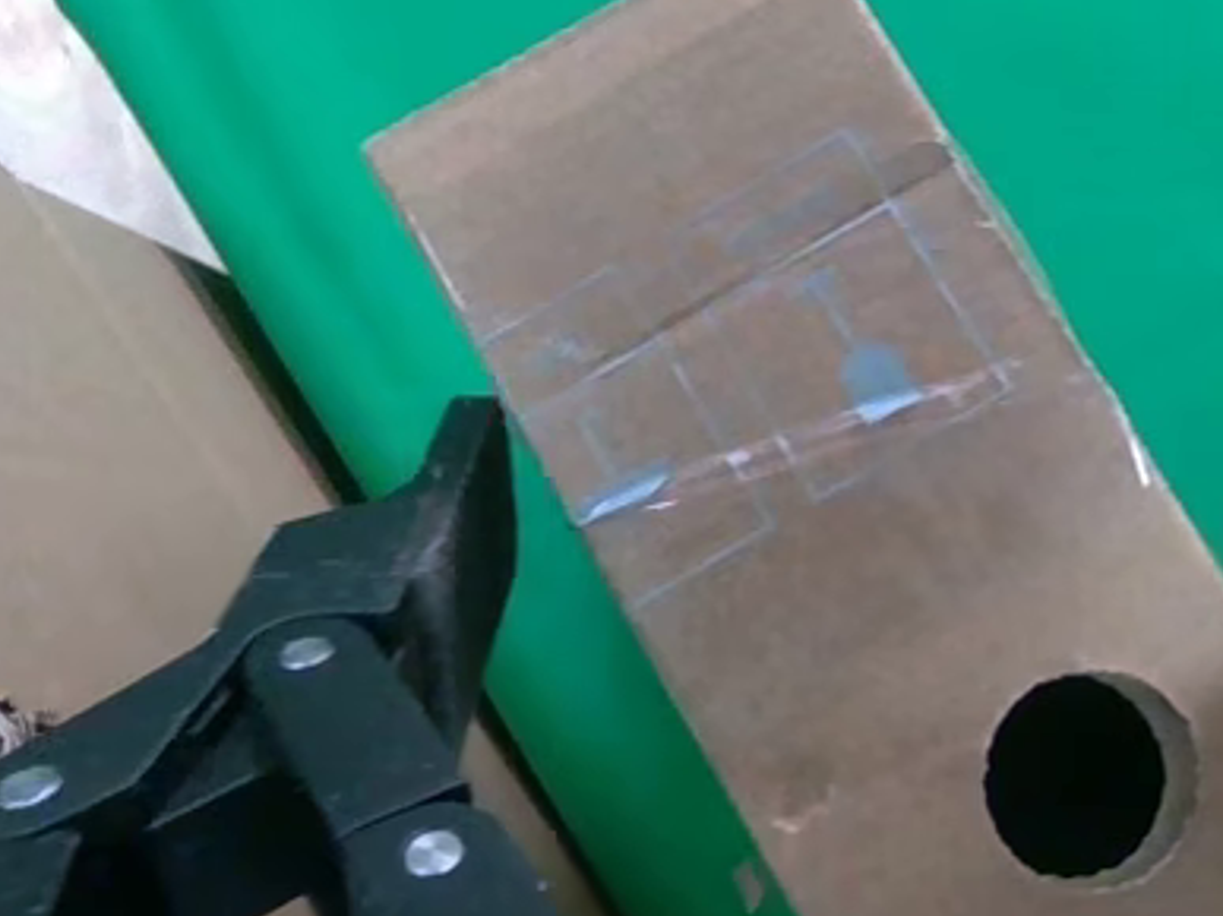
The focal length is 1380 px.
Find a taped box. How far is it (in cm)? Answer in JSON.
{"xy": [677, 326], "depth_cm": 14.5}
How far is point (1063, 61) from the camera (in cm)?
38.1
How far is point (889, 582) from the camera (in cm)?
14.3
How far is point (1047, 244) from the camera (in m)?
0.38
